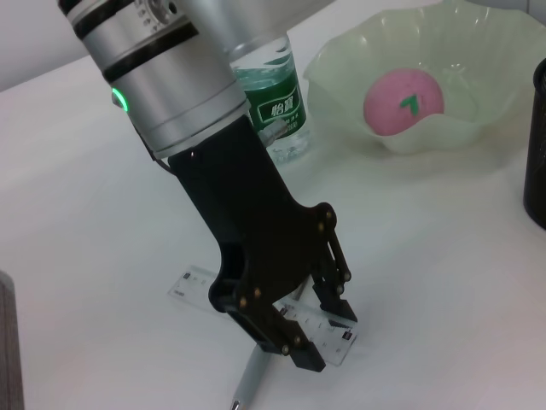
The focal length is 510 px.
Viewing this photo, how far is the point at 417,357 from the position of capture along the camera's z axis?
312mm

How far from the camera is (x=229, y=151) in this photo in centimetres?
23.6

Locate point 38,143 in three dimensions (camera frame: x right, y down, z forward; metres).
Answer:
(-0.291, -0.077, 0.631)

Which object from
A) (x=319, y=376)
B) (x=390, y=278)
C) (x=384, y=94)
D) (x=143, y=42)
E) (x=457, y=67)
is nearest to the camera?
(x=143, y=42)

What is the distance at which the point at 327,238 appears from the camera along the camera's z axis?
11.33 inches

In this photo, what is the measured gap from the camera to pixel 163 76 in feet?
0.72

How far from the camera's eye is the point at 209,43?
229 mm

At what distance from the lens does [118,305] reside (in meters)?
0.40

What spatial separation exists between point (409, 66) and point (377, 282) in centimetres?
27.1

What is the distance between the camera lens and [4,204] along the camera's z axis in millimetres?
548

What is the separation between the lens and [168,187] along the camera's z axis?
504 mm

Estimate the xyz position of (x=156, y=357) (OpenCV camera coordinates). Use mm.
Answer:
(-84, 104, 357)

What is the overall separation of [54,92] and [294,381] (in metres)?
0.59

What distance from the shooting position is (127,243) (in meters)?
0.46

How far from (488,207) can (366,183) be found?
99mm

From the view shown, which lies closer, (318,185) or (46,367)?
(46,367)

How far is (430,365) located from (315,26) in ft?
1.69

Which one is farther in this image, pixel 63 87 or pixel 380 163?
pixel 63 87

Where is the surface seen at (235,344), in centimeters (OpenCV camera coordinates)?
(-2.9, 9.3, 35.0)

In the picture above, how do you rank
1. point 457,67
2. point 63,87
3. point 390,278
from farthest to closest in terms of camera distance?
point 63,87 > point 457,67 > point 390,278

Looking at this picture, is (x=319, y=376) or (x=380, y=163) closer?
(x=319, y=376)

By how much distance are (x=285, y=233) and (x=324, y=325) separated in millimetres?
100

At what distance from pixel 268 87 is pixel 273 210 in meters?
0.20
